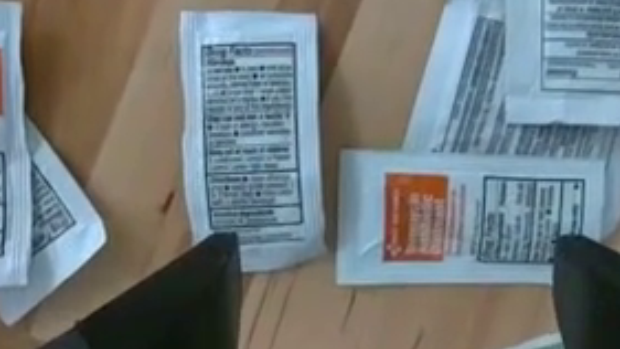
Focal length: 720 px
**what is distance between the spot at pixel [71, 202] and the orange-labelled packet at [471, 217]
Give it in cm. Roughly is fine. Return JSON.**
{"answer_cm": 9}

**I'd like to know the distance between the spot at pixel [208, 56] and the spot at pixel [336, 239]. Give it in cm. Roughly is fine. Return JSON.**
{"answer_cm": 5}

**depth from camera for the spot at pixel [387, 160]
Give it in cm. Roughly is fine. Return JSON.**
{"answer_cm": 17}

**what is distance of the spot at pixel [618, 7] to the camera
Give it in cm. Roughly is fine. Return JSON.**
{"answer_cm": 17}

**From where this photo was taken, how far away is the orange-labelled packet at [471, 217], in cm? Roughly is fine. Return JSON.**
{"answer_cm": 17}

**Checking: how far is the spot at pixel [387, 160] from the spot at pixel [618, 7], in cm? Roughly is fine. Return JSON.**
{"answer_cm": 7}

